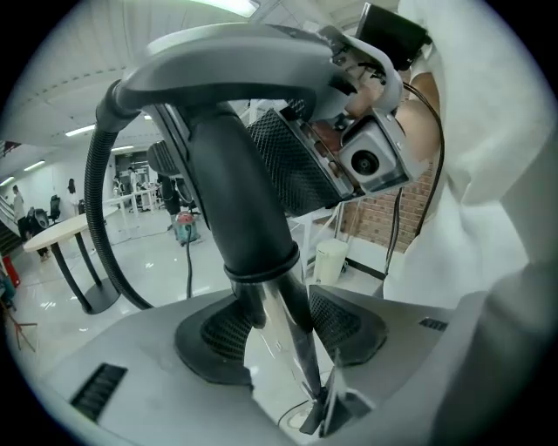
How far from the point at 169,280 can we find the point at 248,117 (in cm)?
232.1

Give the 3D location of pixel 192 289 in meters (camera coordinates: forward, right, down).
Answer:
(1.030, -0.863, 0.634)

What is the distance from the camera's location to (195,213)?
2863mm

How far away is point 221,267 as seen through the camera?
1.374 m

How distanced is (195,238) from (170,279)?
814 millimetres

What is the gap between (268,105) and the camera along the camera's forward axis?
1325 millimetres

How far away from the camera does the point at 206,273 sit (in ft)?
4.095

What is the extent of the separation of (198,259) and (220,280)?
1.697 feet

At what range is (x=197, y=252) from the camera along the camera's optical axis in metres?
1.593

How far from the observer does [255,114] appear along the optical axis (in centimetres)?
135.5

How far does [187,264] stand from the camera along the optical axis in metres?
1.332

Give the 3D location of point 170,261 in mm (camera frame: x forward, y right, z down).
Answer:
(1306, -1391, 481)

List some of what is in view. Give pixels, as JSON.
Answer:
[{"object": "chrome tube", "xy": [284, 334]}]

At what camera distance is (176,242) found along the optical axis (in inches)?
68.36
